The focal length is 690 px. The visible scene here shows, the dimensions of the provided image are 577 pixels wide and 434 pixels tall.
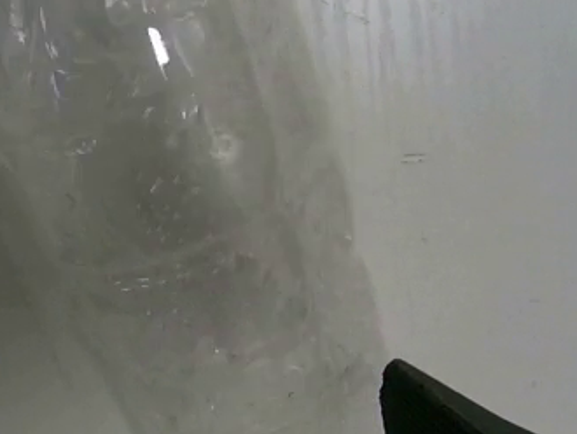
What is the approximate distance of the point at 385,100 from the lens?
0.566ft

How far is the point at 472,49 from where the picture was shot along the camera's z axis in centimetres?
17.3

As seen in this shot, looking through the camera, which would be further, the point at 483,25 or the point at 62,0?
the point at 483,25

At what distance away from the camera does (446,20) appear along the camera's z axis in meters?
0.168

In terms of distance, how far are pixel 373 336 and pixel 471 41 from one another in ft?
0.282

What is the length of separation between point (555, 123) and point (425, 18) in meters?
0.048

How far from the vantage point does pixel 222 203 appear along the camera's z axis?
6.84 inches

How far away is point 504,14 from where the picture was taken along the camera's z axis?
6.73 inches

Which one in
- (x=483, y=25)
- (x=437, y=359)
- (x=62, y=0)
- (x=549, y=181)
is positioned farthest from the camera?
(x=437, y=359)

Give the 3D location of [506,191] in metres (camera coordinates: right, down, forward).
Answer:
(0.058, -0.006, 0.194)

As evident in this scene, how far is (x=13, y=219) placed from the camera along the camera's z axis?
0.161 metres

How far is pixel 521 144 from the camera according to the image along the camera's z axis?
18.9 cm

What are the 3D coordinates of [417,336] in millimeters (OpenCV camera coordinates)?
(39, 36, 210)

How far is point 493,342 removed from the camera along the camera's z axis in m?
0.219

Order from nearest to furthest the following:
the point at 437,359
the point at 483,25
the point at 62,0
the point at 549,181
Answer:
1. the point at 62,0
2. the point at 483,25
3. the point at 549,181
4. the point at 437,359

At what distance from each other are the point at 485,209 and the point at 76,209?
4.31 inches

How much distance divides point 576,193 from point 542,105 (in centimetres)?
3.0

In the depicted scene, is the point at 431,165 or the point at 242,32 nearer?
the point at 242,32

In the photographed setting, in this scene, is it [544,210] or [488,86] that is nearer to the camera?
[488,86]

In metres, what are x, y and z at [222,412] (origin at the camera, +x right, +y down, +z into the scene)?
(-0.020, 0.060, 0.206)

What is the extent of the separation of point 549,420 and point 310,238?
0.401ft

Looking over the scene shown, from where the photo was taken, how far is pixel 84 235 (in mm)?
168

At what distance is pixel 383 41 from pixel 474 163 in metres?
0.043
